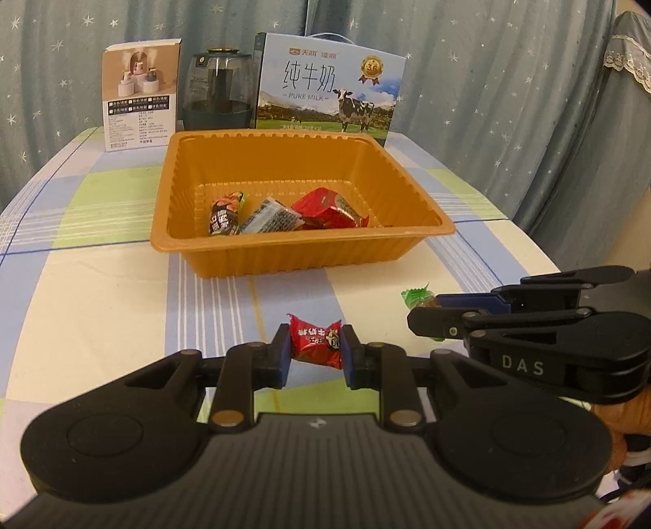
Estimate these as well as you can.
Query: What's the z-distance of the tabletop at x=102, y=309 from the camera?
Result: about 20.5 centimeters
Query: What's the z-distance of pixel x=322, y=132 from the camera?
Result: about 38.2 centimeters
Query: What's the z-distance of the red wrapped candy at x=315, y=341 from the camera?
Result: about 14.5 centimeters
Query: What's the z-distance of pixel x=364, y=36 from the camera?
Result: about 58.6 centimeters
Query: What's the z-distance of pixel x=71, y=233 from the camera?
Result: about 25.7 centimeters
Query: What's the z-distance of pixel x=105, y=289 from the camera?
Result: about 22.0 centimeters
